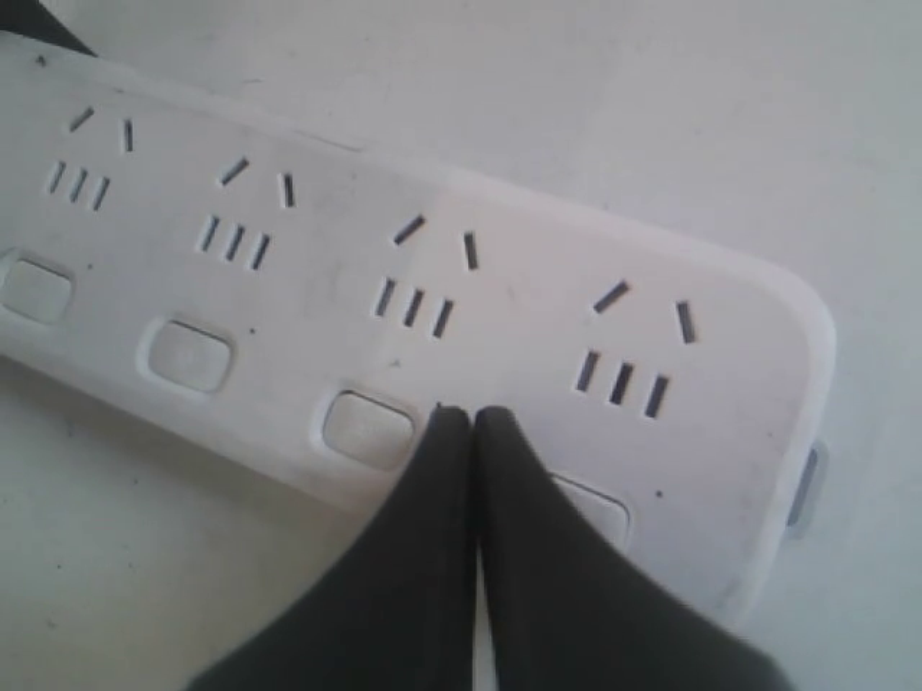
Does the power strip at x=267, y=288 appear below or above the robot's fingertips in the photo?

above

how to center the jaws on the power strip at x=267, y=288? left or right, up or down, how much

left 0.03 meters / up 0.03 meters

